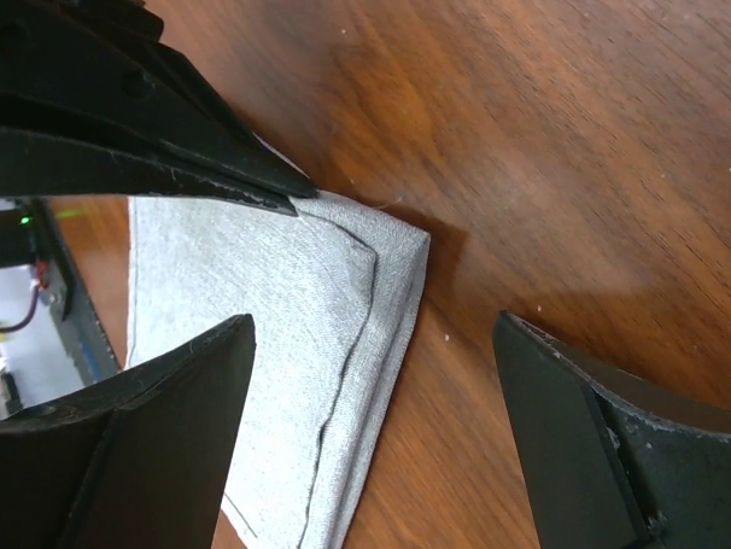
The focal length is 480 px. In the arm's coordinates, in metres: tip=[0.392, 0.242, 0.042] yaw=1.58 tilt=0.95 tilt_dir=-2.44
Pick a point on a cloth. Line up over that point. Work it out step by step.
Cloth: at (328, 280)
Going straight down, the gripper lands at: (429, 303)
Gap right in the picture ≈ -0.051 m
Gap up in the picture ≈ 0.000 m
Picture right, in the arm's axes = (cos(yaw), sin(yaw)) = (cos(1.58), sin(1.58)) = (-0.009, 1.000)
Picture up, in the arm's axes = (-sin(yaw), cos(yaw)) = (-1.000, -0.009)
Move = gap right * picture right + gap up * picture up = -0.051 * (-0.009, 1.000) + 0.000 * (-1.000, -0.009) = (0.000, -0.051) m
Target = tip + move = (0.392, 0.242) + (0.000, -0.051) = (0.392, 0.191) m
Length of the move = sqrt(0.000^2 + (-0.051)^2) = 0.051 m
Already lined up (within 0.02 m)? 0.051 >= 0.02, so no
